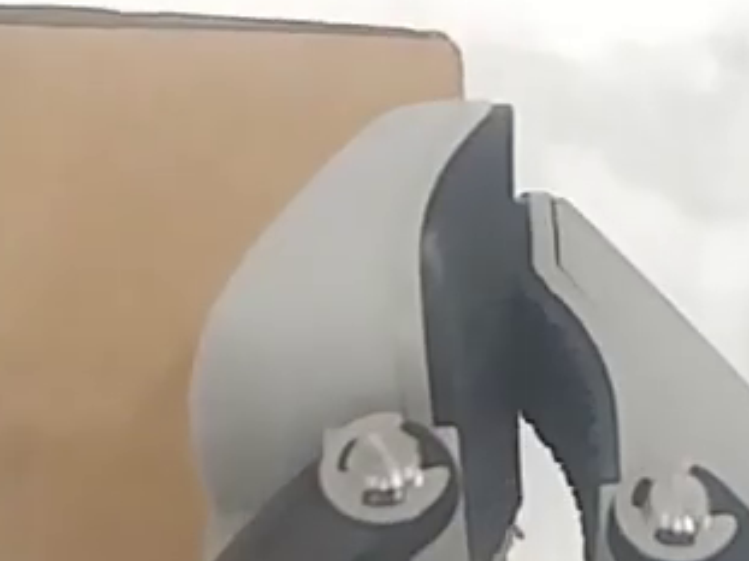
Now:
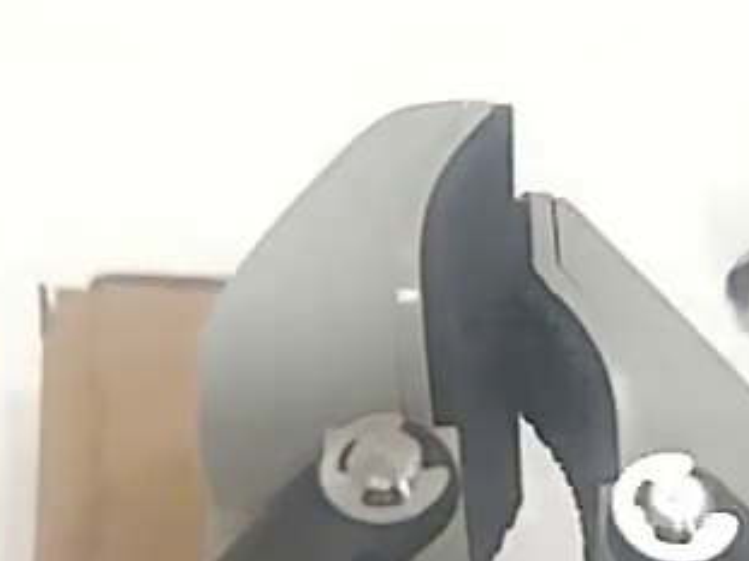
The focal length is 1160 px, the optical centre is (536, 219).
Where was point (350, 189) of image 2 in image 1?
moved
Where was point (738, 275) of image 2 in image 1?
out of view
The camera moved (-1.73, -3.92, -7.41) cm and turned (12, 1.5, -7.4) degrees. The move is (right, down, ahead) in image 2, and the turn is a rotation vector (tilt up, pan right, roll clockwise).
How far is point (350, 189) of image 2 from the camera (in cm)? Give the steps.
Match in image 1: it moved, so can't triangulate
Estimated depth: about 11.5 cm
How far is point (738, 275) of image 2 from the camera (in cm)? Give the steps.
Match in image 1: out of view, so can't triangulate
Estimated depth: about 24.7 cm
